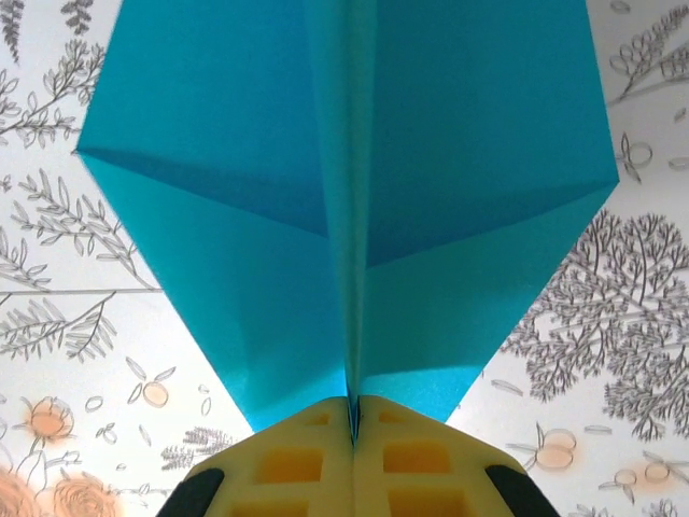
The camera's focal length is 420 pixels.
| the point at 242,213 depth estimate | 8.2 cm. |
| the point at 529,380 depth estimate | 12.7 cm. |
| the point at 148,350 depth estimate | 14.3 cm. |
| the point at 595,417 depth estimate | 12.7 cm. |
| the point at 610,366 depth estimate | 12.2 cm. |
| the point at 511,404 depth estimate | 13.0 cm. |
